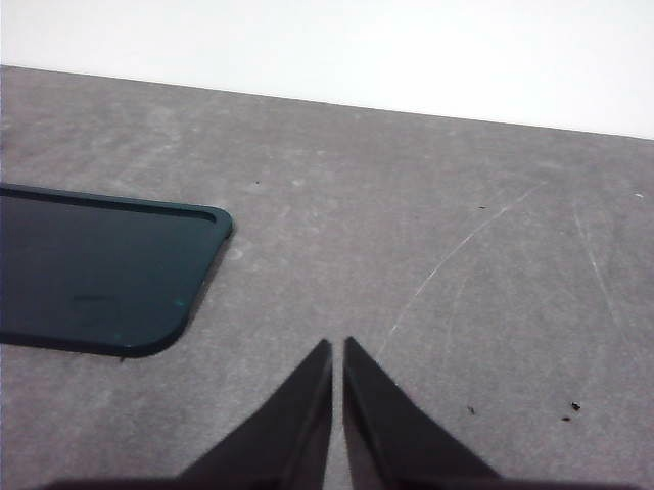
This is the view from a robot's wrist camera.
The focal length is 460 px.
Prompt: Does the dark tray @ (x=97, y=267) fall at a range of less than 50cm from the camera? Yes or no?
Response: Yes.

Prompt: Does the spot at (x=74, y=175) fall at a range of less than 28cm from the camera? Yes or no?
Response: No.

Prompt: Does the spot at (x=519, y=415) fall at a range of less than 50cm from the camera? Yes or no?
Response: Yes.

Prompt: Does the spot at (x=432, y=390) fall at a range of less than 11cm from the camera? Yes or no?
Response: No.

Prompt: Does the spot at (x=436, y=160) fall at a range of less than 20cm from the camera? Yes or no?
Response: No.

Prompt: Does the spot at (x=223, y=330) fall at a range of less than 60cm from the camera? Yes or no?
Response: Yes.

